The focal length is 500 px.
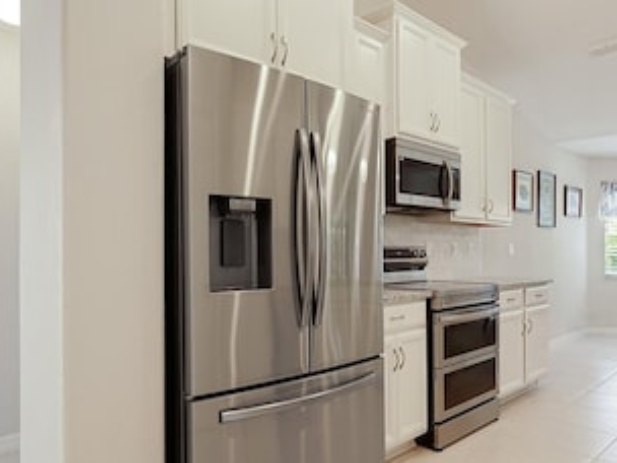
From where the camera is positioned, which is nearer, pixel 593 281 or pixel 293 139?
pixel 293 139

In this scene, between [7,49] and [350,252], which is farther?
[7,49]

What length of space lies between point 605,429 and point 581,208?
4.37m

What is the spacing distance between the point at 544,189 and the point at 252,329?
5150 millimetres

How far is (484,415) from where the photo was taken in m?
3.09

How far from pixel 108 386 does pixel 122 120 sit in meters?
0.81

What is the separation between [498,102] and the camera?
13.5 feet

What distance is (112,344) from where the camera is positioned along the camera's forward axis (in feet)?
5.00

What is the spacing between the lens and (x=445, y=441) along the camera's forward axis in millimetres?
2776

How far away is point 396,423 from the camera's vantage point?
8.15ft

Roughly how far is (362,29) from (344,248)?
1.48 metres

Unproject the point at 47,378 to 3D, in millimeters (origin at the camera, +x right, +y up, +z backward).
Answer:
(-788, -451, -1542)

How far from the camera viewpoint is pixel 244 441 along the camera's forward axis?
1639mm

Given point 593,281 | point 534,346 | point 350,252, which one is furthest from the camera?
point 593,281

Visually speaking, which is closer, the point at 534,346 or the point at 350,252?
the point at 350,252

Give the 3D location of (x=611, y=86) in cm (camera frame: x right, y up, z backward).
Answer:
(289, 137, -470)

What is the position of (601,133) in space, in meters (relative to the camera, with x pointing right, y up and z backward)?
(3.34, 1.10, -5.60)

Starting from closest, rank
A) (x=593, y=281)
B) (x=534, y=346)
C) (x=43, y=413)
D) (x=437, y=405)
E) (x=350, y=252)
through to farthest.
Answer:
(x=43, y=413) → (x=350, y=252) → (x=437, y=405) → (x=534, y=346) → (x=593, y=281)

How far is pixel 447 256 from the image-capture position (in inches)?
155

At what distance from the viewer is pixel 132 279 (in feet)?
5.15

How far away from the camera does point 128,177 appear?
5.19ft

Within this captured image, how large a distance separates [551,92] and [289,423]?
4.53 m

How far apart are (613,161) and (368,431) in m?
6.61
